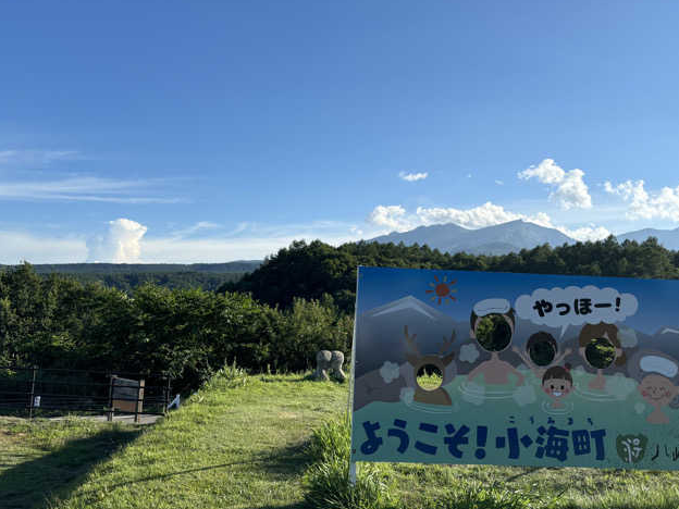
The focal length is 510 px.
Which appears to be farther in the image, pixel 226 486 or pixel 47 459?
pixel 47 459

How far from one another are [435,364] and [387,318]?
585 mm

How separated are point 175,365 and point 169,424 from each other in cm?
925

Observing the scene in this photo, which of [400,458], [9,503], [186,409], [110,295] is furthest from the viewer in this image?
[110,295]

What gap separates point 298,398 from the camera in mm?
10387

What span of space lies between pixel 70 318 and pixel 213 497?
4341cm

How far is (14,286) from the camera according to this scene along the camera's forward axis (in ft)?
156

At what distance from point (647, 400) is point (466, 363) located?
1703mm

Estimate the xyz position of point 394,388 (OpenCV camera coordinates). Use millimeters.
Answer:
(479, 1163, 4370)

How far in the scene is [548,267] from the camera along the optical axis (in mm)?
43686

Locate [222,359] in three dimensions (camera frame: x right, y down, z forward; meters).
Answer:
(-4.06, 3.69, 18.04)

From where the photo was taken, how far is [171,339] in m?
16.9

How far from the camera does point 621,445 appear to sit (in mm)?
4380

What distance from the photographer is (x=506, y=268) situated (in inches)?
1754

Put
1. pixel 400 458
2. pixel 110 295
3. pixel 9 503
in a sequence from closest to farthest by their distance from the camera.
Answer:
pixel 400 458, pixel 9 503, pixel 110 295

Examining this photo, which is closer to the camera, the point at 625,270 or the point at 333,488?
the point at 333,488

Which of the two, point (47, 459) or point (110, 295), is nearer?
point (47, 459)

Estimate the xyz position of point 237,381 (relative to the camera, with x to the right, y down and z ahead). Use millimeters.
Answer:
(-2386, 3011, 12179)

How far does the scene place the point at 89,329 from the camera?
1874 cm

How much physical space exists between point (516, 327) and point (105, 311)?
1605 cm

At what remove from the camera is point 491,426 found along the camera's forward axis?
4.35 metres

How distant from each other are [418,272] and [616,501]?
2661 mm

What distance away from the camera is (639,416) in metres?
4.43
